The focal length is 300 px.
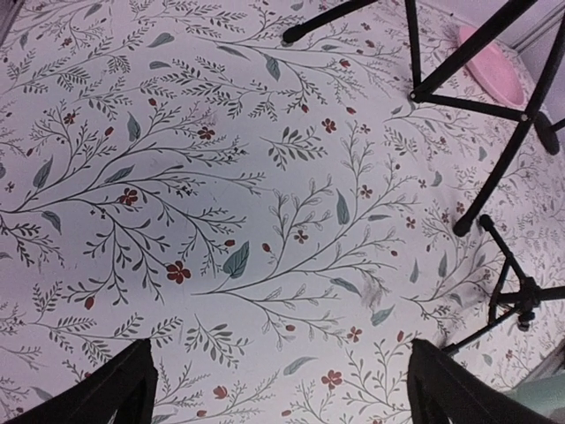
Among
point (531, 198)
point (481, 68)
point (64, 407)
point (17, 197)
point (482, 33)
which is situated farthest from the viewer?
point (481, 68)

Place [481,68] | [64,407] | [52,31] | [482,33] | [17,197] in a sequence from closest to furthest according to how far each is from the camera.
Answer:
[64,407] < [17,197] < [482,33] < [52,31] < [481,68]

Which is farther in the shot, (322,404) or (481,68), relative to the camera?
(481,68)

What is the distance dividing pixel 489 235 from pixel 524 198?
0.151 metres

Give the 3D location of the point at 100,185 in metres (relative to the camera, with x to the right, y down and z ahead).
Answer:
(-0.154, -0.020, 0.226)

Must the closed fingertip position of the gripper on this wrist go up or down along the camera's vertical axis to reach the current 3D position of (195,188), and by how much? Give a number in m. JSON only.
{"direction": "up", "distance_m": 0.069}

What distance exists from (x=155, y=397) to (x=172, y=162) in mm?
200

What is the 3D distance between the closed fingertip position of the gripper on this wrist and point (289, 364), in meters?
0.158

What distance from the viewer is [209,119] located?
27.0 centimetres

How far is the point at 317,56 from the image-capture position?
0.332 m

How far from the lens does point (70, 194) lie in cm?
21.6

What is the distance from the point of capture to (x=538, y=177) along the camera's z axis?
42.8cm

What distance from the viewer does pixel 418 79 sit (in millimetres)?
327

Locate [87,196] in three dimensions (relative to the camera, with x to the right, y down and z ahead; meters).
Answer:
(-0.163, -0.010, 0.221)

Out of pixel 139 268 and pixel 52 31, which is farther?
pixel 52 31

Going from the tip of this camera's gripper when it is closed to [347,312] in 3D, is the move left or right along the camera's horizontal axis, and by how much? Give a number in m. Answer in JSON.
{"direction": "right", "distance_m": 0.061}

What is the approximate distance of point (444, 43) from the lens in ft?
1.452

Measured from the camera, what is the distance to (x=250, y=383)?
8.57 inches

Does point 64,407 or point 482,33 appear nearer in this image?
point 64,407

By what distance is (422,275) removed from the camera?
0.290 metres

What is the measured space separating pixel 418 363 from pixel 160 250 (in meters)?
0.203

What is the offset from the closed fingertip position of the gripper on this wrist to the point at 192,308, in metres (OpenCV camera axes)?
(-0.069, 0.028, 0.129)

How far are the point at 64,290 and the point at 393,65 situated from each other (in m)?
0.460

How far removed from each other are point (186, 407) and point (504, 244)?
385 mm

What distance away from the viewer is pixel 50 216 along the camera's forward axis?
0.206 m

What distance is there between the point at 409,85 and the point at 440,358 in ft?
1.267

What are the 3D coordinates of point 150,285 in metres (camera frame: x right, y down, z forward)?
(-0.102, 0.061, 0.218)
